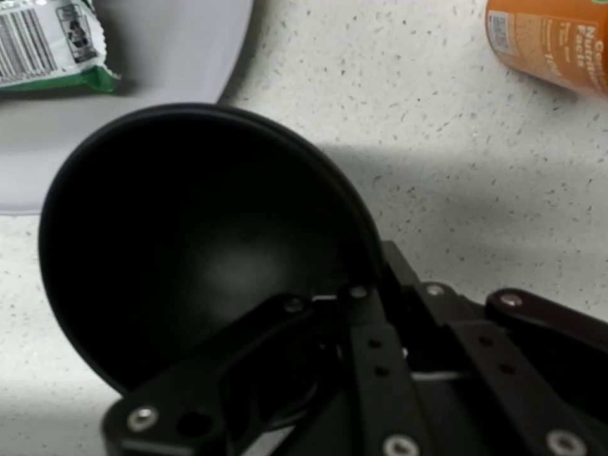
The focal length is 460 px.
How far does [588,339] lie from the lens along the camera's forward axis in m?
0.10

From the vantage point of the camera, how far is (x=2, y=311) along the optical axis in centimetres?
28.8

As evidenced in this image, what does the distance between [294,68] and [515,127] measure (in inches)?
4.64

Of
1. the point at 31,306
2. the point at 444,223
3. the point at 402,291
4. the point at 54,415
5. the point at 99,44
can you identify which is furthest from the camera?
the point at 54,415

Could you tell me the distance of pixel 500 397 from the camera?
81mm

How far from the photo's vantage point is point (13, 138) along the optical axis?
9.14 inches

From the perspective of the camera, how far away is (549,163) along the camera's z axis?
0.826 feet

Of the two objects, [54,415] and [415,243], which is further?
[54,415]

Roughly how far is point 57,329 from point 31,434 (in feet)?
0.36

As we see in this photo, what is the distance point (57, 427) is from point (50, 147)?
0.22 metres

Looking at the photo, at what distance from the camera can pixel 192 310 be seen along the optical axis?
0.20 metres

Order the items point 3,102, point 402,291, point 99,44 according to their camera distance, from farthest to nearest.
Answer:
point 3,102, point 99,44, point 402,291

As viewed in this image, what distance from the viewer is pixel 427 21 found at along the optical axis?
0.22 meters

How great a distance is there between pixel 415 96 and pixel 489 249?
0.341ft

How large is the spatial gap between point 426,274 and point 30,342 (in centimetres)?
26.1

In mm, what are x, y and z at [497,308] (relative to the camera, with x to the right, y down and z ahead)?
(48, 20, 117)

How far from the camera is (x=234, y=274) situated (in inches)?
8.00

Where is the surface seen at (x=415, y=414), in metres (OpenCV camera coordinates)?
(0.018, 0.030, 0.076)

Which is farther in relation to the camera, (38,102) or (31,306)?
(31,306)

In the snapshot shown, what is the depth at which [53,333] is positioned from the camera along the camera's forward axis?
297 millimetres

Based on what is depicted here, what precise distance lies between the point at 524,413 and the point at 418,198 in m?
0.19

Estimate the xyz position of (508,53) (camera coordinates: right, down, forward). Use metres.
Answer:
(0.088, -0.076, 0.203)

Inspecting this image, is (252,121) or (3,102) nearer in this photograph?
(252,121)
